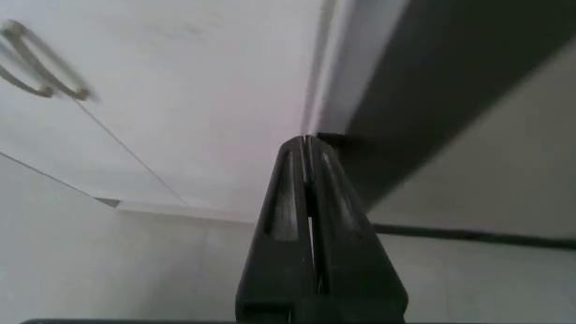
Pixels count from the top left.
Tell me the distance between the camera and the spot at pixel (512, 305). about 800 mm
Depth to the spot at pixel (109, 305), please. about 813 mm
I want to know how far the spot at pixel (94, 213) is from the camera. about 871 mm
i need the depth for the spot at pixel (89, 219) about 863 mm
What's the camera depth reading for the spot at pixel (70, 307)? about 794 mm
Distance of the spot at pixel (51, 308) from the lens? about 782 mm
